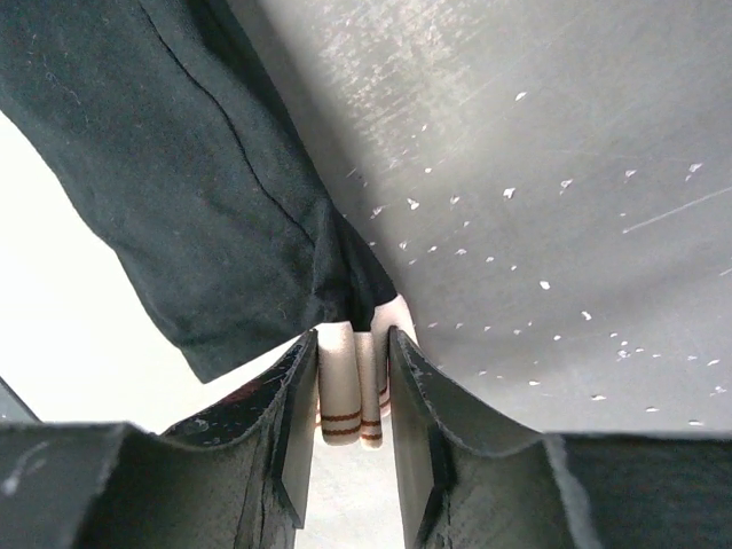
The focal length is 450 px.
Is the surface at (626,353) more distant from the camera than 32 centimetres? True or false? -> False
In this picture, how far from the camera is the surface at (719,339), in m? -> It's about 0.13 metres away.
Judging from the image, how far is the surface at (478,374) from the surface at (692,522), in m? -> About 0.13 metres apart.
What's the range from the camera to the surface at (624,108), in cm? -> Estimated at 11 centimetres.
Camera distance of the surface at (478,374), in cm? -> Depth: 15 centimetres.
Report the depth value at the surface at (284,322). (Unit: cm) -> Looks like 14 centimetres.
